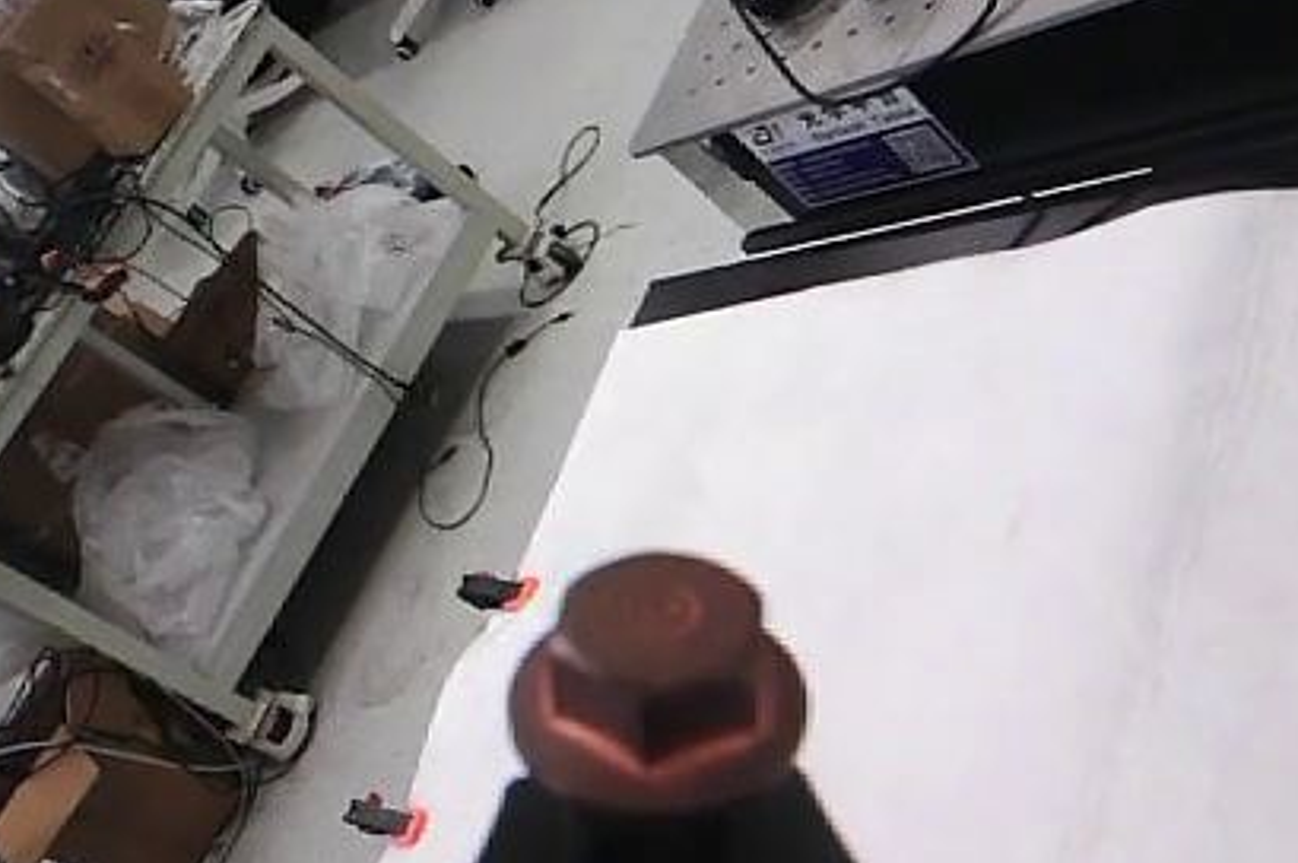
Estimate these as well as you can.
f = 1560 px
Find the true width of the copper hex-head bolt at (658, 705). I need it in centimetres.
1.8cm
